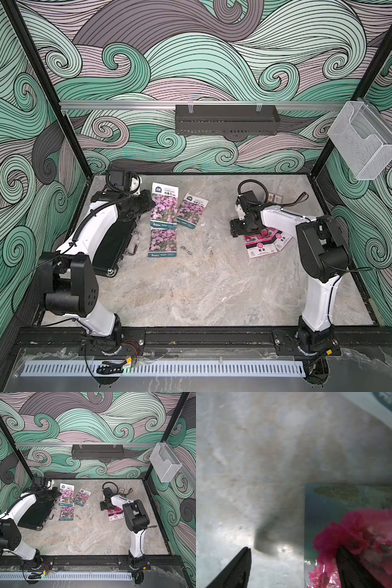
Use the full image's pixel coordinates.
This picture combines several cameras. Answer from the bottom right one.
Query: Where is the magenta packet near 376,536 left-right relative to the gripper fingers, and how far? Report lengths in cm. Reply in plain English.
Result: The left-right offset of the magenta packet near 376,536 with respect to the end effector is 6.1 cm to the right.
